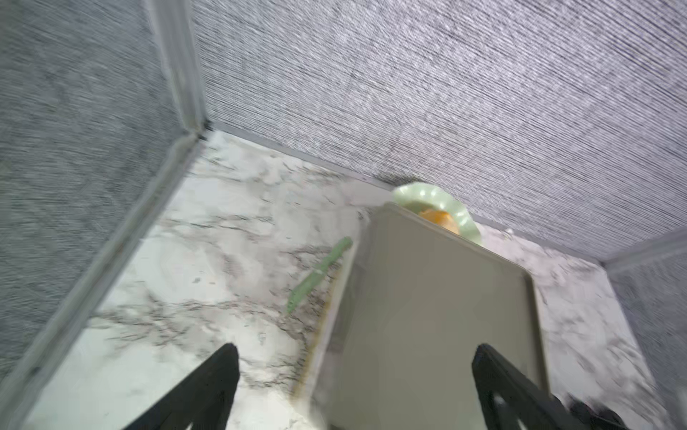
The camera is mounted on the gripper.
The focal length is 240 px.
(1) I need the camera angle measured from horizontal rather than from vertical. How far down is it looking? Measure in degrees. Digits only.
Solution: 55
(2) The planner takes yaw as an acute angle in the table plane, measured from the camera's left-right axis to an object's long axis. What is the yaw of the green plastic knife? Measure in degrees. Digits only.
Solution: 48
